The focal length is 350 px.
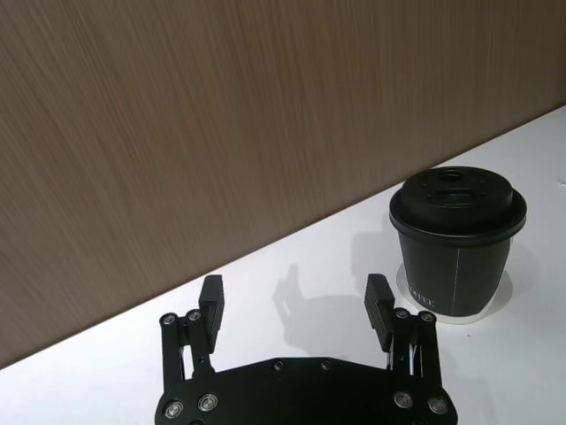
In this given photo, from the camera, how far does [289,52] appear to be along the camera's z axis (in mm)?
347

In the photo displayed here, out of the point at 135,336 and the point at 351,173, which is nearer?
the point at 135,336

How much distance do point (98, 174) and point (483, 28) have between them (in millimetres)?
497

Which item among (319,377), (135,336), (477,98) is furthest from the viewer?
(477,98)

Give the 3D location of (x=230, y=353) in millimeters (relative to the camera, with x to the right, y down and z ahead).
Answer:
(-44, 118, 295)

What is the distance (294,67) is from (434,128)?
23.9 centimetres

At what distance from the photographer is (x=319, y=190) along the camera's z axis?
1.419 ft

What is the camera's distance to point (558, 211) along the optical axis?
0.365 metres

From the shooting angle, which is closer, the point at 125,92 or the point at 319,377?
the point at 319,377

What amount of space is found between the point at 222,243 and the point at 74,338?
0.579 feet

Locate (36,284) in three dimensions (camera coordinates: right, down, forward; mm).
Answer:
(-231, 66, 324)

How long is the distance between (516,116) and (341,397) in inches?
24.19

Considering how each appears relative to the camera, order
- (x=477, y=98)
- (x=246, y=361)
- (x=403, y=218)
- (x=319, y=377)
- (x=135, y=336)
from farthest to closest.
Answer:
1. (x=477, y=98)
2. (x=135, y=336)
3. (x=246, y=361)
4. (x=403, y=218)
5. (x=319, y=377)

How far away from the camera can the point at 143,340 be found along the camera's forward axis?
331 millimetres

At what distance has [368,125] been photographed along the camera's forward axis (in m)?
0.428

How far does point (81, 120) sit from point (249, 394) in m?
0.274

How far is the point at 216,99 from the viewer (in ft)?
1.093

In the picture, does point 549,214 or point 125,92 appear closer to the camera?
point 125,92

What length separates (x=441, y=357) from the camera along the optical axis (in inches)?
9.90

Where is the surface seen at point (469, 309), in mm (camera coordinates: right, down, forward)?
(142, 72, 262)

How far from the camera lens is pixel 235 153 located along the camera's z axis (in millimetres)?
364

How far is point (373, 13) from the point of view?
37.2cm

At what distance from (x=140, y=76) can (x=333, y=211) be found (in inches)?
10.67
